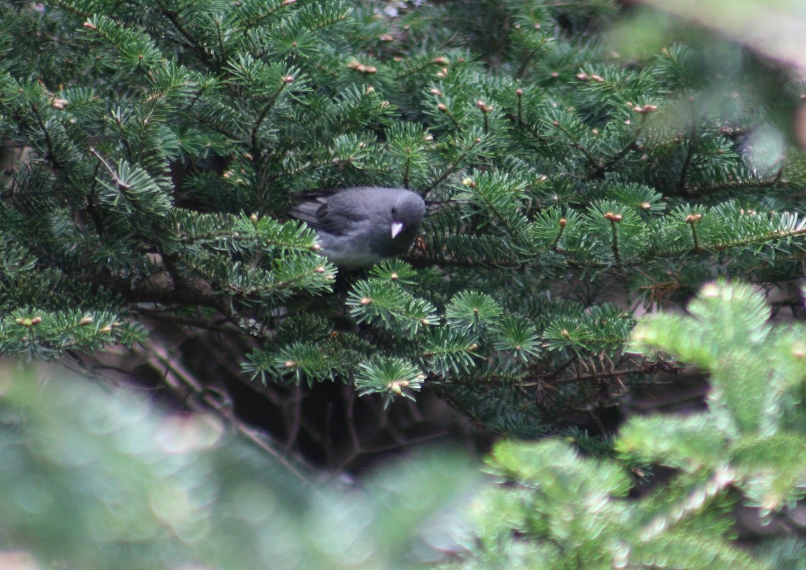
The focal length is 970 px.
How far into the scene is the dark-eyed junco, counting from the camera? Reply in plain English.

The distance between the lens and the dark-eyed junco is 75.8 cm.

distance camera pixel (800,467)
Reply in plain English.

Pixel (800,467) has a depth from the camera of 38.9 cm.

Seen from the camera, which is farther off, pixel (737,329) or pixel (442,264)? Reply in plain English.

Out of pixel (737,329) and pixel (442,264), the one further from the camera is pixel (442,264).

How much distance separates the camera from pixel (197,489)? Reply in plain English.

The depth of pixel (197,489) is 36.0 cm.

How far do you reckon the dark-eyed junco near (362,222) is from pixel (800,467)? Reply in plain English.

The Euclidean distance from the dark-eyed junco near (362,222) to pixel (800,467) measures 43.3 cm.

